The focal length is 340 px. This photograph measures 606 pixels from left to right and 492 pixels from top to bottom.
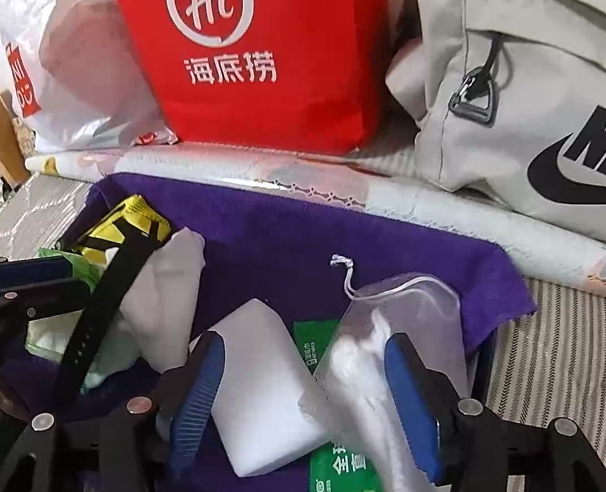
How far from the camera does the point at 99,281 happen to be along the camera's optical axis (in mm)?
187

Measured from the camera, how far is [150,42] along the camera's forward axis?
0.859 feet

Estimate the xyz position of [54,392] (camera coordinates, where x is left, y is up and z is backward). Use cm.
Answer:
(16.0, -9.4, -16.2)

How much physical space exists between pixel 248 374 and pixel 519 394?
0.522ft

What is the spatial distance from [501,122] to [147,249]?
0.793 ft

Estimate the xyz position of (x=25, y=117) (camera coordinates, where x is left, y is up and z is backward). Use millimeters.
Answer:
(362, 170, -313)

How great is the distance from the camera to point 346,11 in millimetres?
194

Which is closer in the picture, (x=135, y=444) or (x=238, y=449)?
(x=135, y=444)

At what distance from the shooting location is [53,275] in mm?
166

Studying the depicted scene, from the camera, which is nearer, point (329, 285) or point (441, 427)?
point (441, 427)

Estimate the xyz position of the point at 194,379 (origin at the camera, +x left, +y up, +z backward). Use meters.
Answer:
(0.030, -0.037, -0.087)

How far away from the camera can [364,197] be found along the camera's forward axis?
22.1cm

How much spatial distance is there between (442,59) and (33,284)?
0.290 m

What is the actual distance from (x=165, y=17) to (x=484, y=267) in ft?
1.036

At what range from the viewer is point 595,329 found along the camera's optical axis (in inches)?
6.72

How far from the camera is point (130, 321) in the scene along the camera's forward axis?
0.603 feet

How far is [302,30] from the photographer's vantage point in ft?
0.700

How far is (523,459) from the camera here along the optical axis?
5.9 centimetres

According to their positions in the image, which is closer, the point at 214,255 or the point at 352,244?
the point at 352,244

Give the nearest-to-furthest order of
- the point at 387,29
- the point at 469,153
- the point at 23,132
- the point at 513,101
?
the point at 513,101 < the point at 469,153 < the point at 387,29 < the point at 23,132

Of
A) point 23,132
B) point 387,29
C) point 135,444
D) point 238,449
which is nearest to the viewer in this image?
point 135,444

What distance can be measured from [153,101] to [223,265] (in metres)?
0.241

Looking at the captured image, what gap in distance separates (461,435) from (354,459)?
93 mm
